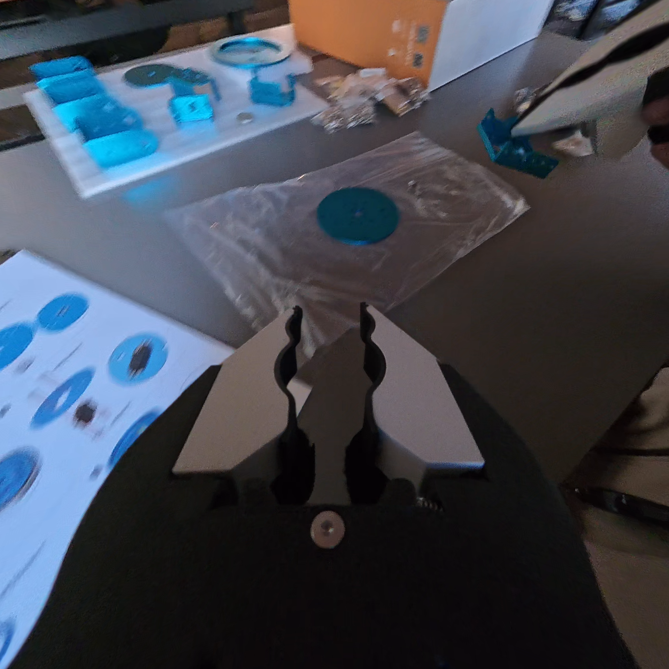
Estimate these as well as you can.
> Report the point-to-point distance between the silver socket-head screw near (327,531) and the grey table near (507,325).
roughly 21.7 centimetres
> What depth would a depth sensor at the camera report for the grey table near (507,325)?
roughly 21.6 centimetres
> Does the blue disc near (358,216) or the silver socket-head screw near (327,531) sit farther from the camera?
the blue disc
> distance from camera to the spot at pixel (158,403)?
roughly 18.4 centimetres
